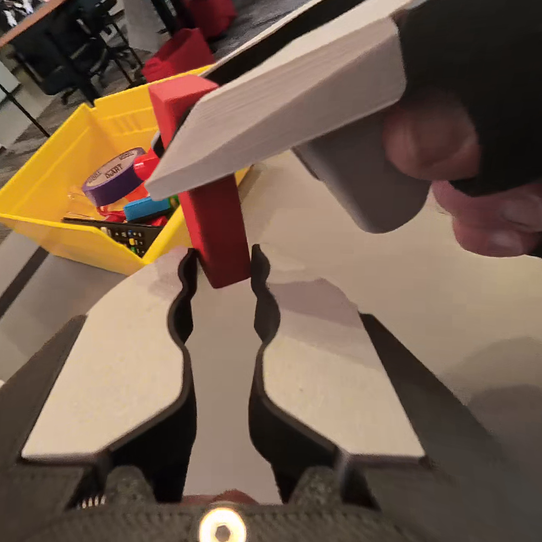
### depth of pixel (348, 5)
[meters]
Approx. 0.114 m.

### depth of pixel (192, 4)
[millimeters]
Approx. 2918 mm.

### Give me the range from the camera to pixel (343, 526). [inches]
Approx. 2.0 in.

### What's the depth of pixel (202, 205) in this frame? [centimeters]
Approx. 10.6 cm.

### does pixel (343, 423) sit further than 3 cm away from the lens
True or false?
True.

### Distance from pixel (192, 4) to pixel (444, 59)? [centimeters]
Approx. 357.9 cm.

